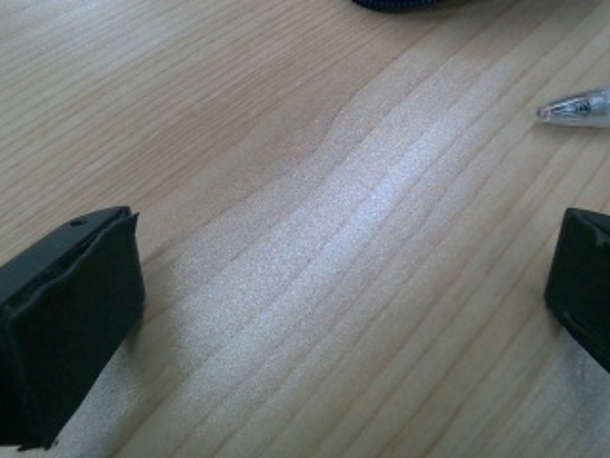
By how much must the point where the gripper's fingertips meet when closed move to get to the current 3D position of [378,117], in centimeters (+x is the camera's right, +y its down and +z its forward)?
(0.7, -3.9, 0.3)

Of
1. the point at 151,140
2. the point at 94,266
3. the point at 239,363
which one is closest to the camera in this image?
the point at 94,266

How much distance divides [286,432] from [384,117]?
8.4 cm

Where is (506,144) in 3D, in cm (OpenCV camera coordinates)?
(5.5, -2.3, 11.1)

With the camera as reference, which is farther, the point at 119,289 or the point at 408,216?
the point at 408,216

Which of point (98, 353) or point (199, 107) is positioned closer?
point (98, 353)

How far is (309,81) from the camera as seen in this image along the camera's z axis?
0.121 m

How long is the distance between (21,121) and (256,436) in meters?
0.105

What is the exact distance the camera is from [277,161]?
0.362 ft

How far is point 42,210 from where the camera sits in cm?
10.6

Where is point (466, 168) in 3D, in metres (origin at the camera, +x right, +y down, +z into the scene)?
(0.043, -0.016, 0.109)

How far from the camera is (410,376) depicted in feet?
0.292

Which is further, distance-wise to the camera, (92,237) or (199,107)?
(199,107)

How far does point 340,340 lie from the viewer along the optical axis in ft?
0.302

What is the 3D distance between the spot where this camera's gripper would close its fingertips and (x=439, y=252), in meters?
0.024

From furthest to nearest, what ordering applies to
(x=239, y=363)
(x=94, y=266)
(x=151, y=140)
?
1. (x=151, y=140)
2. (x=239, y=363)
3. (x=94, y=266)

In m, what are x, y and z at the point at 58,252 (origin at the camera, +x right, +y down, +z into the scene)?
(-0.039, 0.004, 0.066)

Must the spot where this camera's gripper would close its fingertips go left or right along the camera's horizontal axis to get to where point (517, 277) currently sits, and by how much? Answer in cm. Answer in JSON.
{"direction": "right", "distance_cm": 3.7}

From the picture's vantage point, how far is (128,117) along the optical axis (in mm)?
117

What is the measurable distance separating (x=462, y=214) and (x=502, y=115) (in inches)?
1.37

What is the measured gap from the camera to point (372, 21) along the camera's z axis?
5.13 inches

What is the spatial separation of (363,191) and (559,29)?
8.8 centimetres

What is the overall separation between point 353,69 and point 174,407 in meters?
0.101

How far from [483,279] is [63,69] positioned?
0.131m

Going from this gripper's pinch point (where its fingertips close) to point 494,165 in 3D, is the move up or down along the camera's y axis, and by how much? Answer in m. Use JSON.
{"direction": "up", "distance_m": 0.025}

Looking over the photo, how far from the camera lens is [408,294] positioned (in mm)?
96

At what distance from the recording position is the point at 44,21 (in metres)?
0.131
